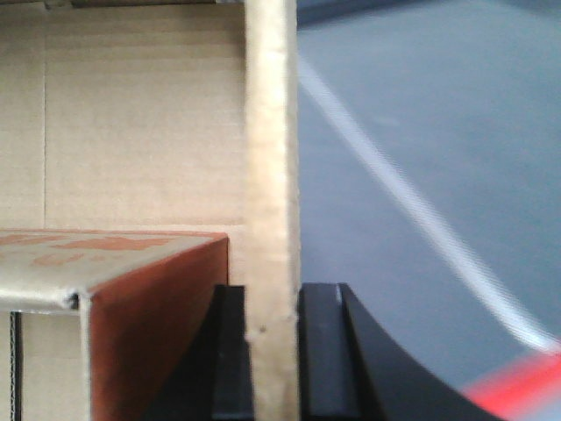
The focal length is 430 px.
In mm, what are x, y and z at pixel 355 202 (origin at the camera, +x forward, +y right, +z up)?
(634, 109, -7)

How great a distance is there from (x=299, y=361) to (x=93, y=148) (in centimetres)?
22.9

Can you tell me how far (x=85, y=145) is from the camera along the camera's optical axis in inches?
10.57

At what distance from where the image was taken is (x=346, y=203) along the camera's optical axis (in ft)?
2.077

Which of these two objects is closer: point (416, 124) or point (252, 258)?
point (252, 258)

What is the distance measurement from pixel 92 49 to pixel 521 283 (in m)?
0.530

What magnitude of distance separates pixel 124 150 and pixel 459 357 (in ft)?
1.347

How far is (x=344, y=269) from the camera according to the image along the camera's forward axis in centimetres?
56.1

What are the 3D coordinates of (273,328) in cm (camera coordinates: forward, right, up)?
(7.9, -0.1, -2.4)

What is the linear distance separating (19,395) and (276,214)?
0.254 metres

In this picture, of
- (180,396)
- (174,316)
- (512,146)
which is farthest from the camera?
(512,146)

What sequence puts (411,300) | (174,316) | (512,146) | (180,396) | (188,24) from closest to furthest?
(180,396) < (174,316) < (188,24) < (411,300) < (512,146)

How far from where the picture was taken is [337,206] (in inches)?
24.78

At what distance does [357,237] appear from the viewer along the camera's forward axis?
59.4cm

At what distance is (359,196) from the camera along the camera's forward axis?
64.2 cm

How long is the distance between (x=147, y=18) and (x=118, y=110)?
5.8cm

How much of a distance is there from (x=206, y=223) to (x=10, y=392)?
146mm

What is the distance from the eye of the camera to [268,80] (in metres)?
0.083

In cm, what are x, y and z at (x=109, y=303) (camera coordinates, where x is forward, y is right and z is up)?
(11.5, -4.5, -2.8)

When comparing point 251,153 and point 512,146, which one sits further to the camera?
point 512,146

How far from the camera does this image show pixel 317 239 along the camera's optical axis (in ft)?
1.951

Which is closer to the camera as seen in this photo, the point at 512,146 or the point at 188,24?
the point at 188,24

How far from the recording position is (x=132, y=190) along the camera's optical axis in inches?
10.41
